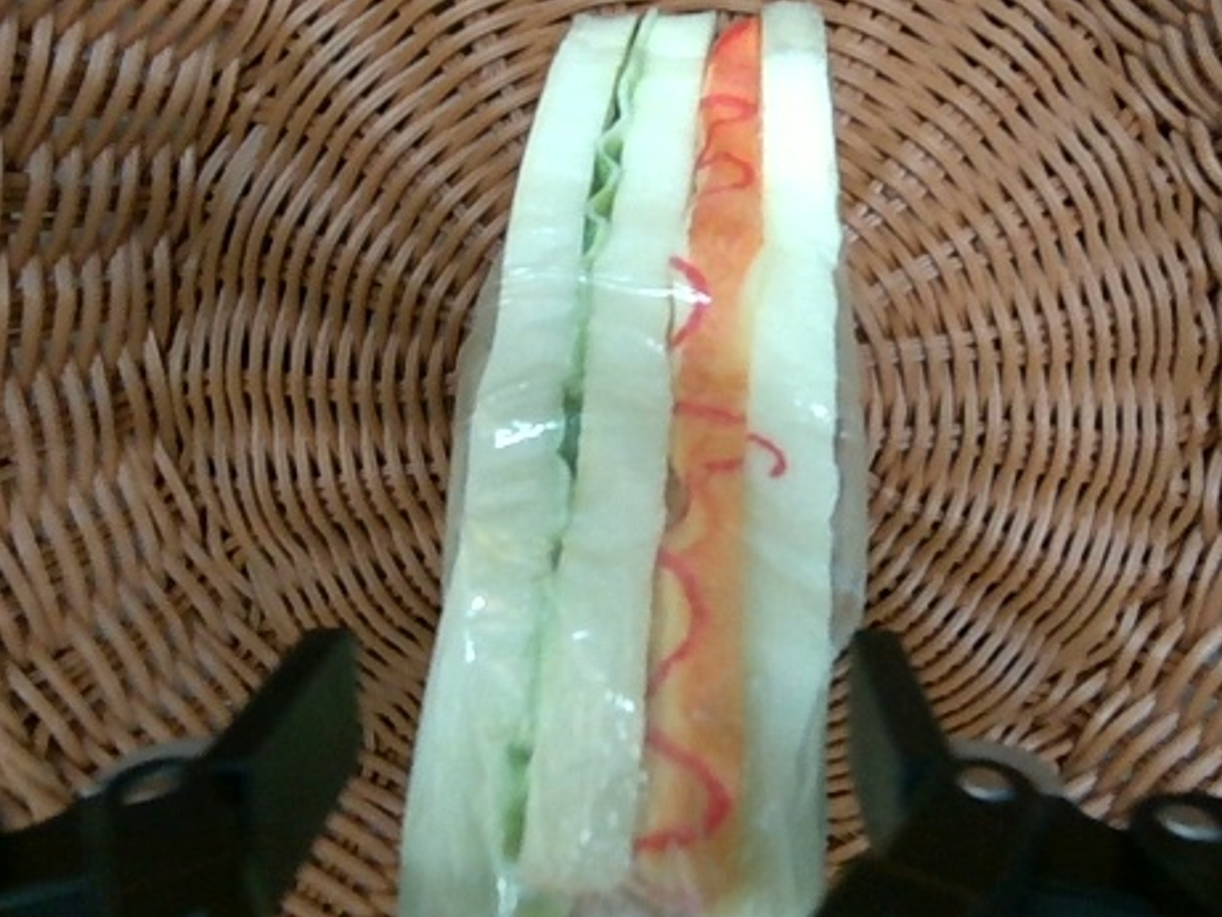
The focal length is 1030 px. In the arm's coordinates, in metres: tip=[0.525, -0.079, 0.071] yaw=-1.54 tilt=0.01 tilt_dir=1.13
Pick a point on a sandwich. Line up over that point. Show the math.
Sandwich: pixel (656, 483)
Where the gripper would land: (609, 663)
Error right in the image ≈ 0.009 m
Error up in the image ≈ 0.039 m
Image right, in the arm's axes = (cos(yaw), sin(yaw)) = (cos(-1.54), sin(-1.54)) = (0.031, -1.000)
Image up, in the arm's axes = (-sin(yaw), cos(yaw)) = (1.000, 0.031)
Move = error right * image right + error up * image up = 0.009 * (0.031, -1.000) + 0.039 * (1.000, 0.031) = (0.039, -0.008) m
Target = tip + move = (0.525, -0.079) + (0.039, -0.008) = (0.564, -0.087) m
Length of the move = sqrt(0.039^2 + (-0.008)^2) = 0.040 m
Lined up already (within 0.02 m)? 0.040 >= 0.02, so no
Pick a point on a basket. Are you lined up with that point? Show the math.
Basket: pixel (152, 215)
Where the gripper would land: (609, 663)
Error right in the image ≈ -0.094 m
Error up in the image ≈ 0.070 m
Image right, in the arm's axes = (cos(yaw), sin(yaw)) = (cos(-1.54), sin(-1.54)) = (0.031, -1.000)
Image up, in the arm's axes = (-sin(yaw), cos(yaw)) = (1.000, 0.031)
Move = error right * image right + error up * image up = -0.094 * (0.031, -1.000) + 0.070 * (1.000, 0.031) = (0.067, 0.096) m
Target = tip + move = (0.525, -0.079) + (0.067, 0.096) = (0.592, 0.017) m
Length of the move = sqrt(0.067^2 + 0.096^2) = 0.117 m
Lined up (within 0.02 m)? 0.117 >= 0.02, so no
